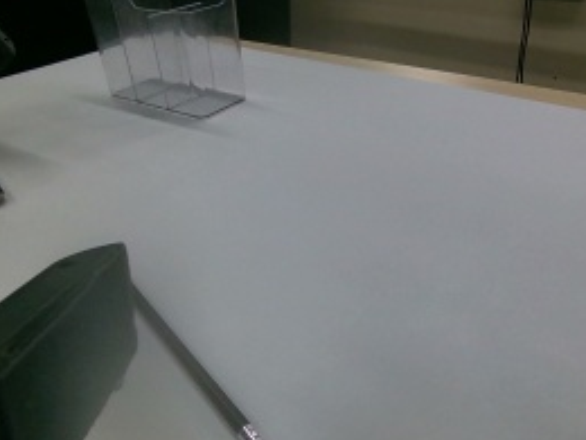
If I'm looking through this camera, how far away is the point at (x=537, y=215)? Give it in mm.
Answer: The estimated depth of the point at (x=537, y=215) from the camera is 269 mm.
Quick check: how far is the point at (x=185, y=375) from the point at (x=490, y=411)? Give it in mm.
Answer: distance from the point at (x=185, y=375) to the point at (x=490, y=411) is roughly 116 mm
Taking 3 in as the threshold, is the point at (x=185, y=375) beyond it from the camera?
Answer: yes
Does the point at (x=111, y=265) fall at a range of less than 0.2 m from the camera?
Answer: yes
